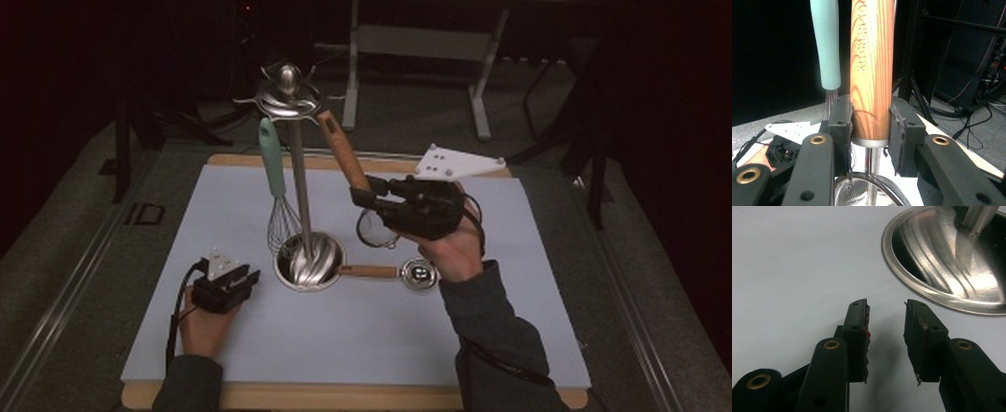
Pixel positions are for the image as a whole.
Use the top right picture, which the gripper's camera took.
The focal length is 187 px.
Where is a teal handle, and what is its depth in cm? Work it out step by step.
Position in the image: (826, 43)
Edges: (816, 45), (838, 44)
Apparent span = sqrt((838 - 816)^2 + (45 - 44)^2) = 22 px
Actual span ≈ 2.2 cm
Depth = focal length * actual span / apparent span = 187 * 2.2 / 22 = 18.7 cm
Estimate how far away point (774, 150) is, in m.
0.345
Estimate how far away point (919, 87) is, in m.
1.673
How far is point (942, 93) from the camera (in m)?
1.633
